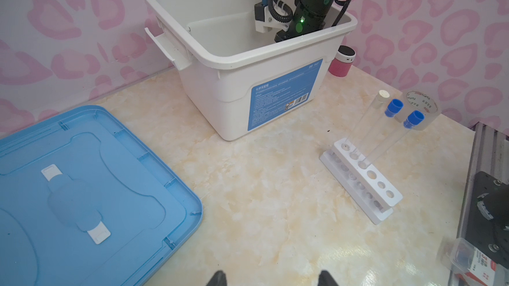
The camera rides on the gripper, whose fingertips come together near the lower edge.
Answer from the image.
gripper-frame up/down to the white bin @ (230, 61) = up 93 millimetres
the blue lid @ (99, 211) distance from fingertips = 319 millimetres
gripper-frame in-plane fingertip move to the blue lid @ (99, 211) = left 251 millimetres, down 92 millimetres
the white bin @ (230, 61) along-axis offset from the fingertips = 212 millimetres
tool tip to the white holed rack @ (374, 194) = 289 millimetres
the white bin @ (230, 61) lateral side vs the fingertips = left
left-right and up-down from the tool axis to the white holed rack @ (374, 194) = right 178 millimetres, down 91 millimetres
